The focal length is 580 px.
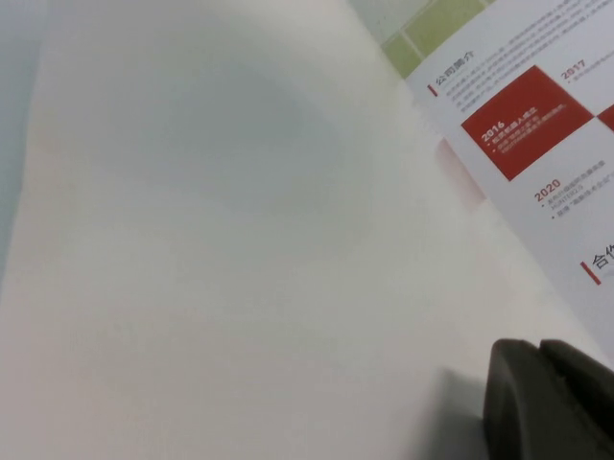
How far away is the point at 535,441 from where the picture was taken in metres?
0.076

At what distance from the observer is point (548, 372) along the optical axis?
96 mm

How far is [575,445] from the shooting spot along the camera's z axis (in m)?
0.075

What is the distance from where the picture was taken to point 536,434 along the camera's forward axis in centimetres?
7.8
